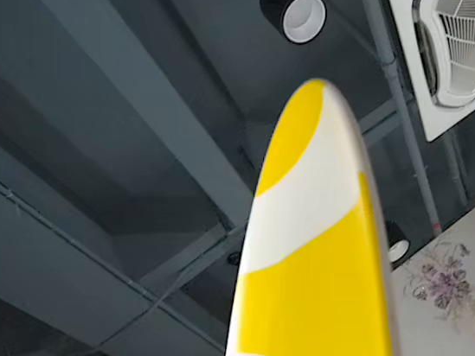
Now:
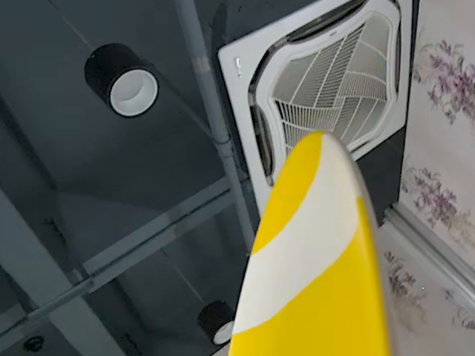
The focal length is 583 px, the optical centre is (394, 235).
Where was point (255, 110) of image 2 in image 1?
[419, 26]
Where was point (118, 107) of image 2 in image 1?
[290, 35]
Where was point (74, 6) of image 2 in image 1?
out of view
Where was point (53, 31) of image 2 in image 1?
out of view
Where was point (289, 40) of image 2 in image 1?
out of view
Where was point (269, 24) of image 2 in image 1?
out of view
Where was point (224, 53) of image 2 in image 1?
out of view
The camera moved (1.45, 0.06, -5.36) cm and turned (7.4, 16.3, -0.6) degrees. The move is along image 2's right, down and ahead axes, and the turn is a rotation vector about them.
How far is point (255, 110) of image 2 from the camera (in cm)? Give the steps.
Match in image 1: (419, 26)
Lens distortion: small, but non-square pixels can throw off triangulation
Depth ≈ 232.1 cm
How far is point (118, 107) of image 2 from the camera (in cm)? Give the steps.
Match in image 1: (290, 35)
Lens distortion: small, but non-square pixels can throw off triangulation
Depth ≈ 182.1 cm
